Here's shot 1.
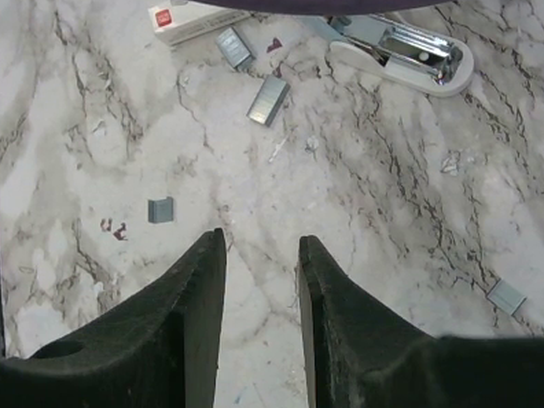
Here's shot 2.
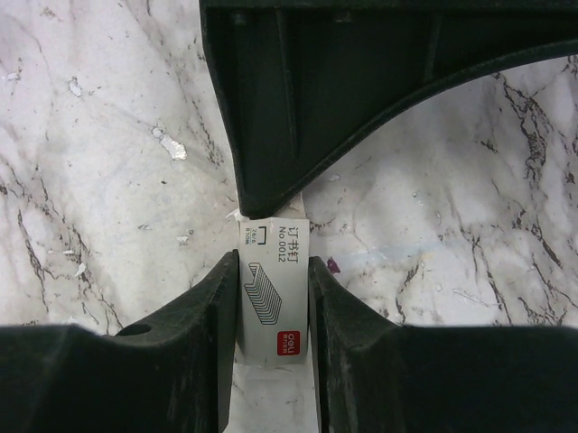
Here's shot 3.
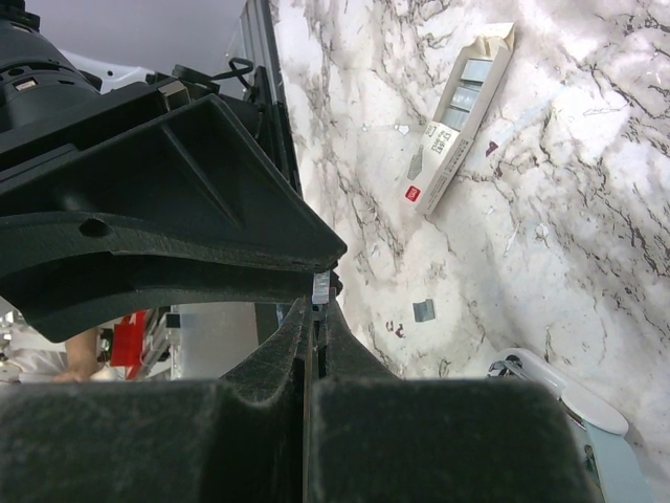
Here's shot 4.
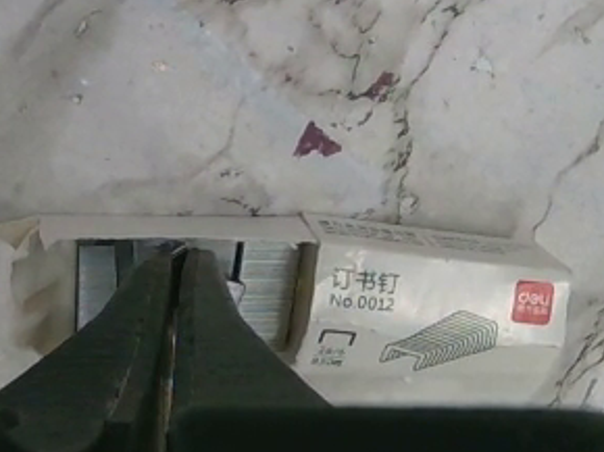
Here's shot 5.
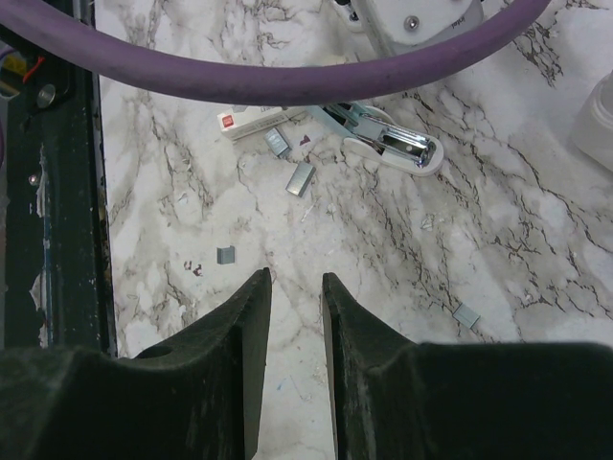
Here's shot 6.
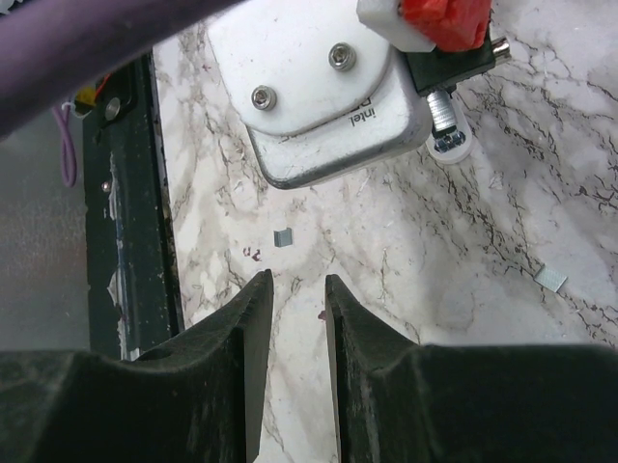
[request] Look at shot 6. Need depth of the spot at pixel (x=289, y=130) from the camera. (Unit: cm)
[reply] 8.6 cm
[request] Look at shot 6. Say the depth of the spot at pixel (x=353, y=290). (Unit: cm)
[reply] 25.9 cm
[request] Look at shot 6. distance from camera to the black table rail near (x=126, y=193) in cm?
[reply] 42.3 cm
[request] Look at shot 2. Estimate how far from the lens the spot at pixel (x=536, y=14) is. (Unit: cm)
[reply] 7.8 cm
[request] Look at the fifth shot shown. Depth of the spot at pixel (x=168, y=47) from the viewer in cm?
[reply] 38.1 cm
